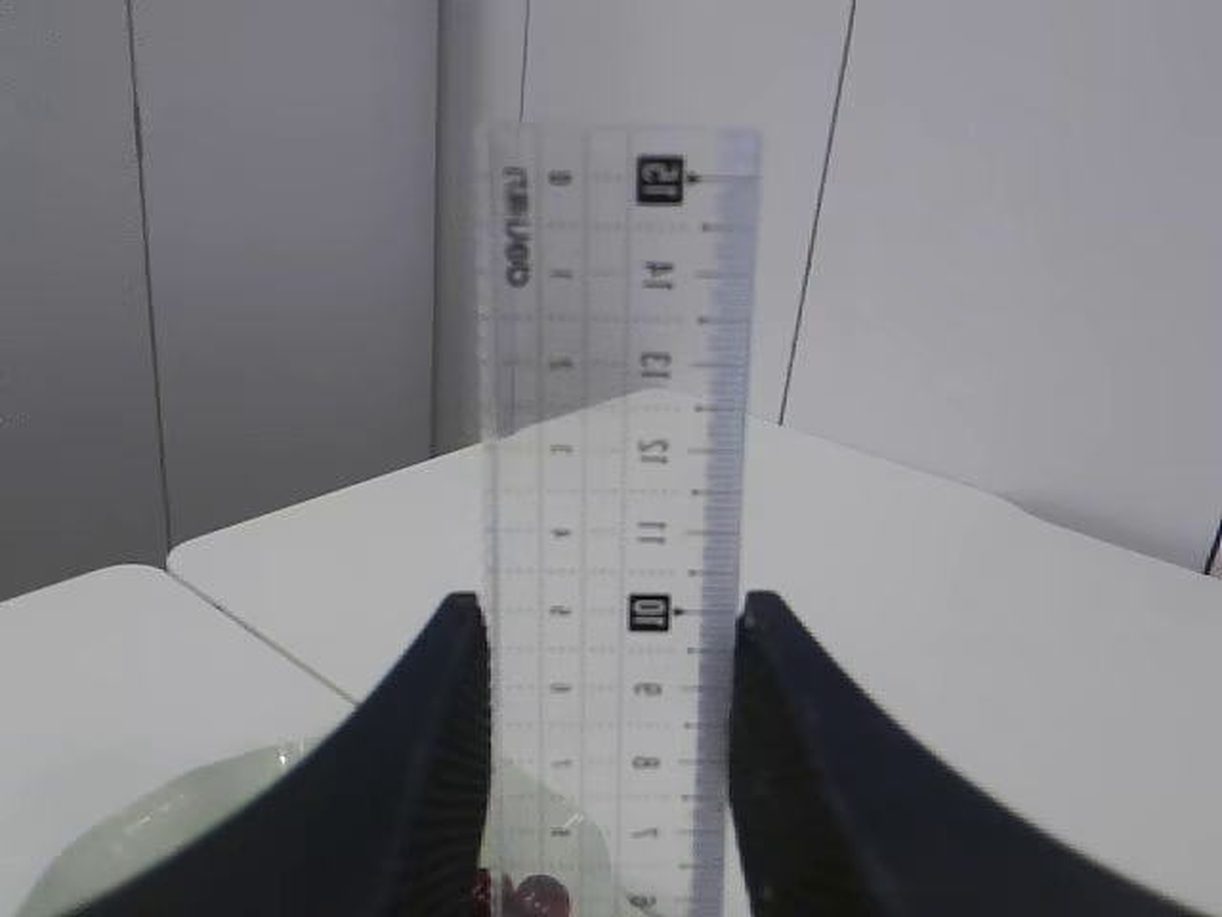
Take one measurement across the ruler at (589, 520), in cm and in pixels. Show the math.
Physical size ≈ 3.0 cm
Edges: (488, 518), (738, 525)
Size in the image = √((738 - 488)² + (525 - 518)²) = 250 px
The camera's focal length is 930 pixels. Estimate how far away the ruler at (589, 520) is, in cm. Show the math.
Depth = focal length × physical size / size in the image = 930 × 3.0 / 250 = 11.2 cm
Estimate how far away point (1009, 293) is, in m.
0.81
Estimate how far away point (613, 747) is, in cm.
11.6
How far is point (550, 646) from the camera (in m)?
0.11
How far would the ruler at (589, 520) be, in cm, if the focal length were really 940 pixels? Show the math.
Depth = focal length × physical size / size in the image = 940 × 3.0 / 250 = 11.3 cm
